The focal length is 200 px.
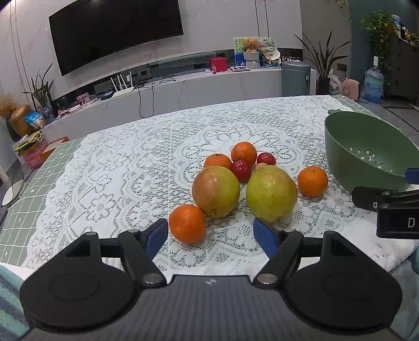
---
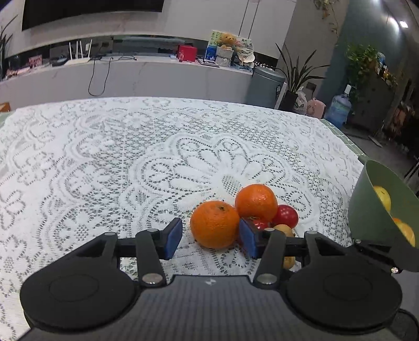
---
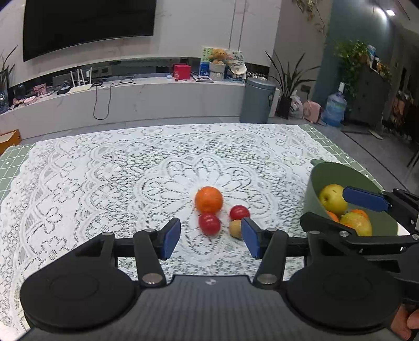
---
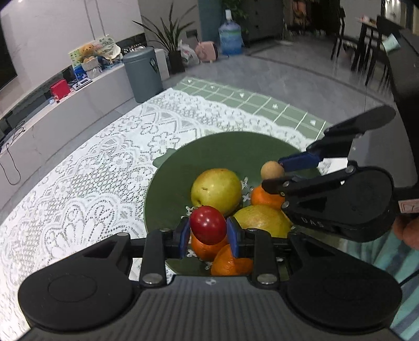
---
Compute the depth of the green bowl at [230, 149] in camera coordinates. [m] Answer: 0.27 meters
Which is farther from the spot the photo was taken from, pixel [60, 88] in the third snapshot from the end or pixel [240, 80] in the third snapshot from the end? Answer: pixel [240, 80] in the third snapshot from the end
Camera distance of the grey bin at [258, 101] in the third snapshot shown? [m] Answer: 1.47 meters
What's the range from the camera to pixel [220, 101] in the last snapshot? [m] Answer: 0.47 meters
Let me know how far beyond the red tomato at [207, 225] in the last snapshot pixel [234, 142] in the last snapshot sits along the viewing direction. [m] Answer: 0.11 meters
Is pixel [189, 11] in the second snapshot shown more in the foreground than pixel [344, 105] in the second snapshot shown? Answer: yes
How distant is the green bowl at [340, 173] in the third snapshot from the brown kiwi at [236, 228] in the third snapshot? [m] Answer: 0.25 meters
